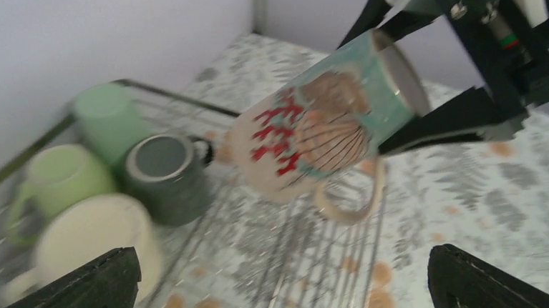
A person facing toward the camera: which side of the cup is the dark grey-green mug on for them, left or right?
right
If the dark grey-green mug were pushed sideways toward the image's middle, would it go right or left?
right
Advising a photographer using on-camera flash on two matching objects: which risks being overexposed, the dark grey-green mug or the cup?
the cup
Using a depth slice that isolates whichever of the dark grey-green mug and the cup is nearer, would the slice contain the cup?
yes
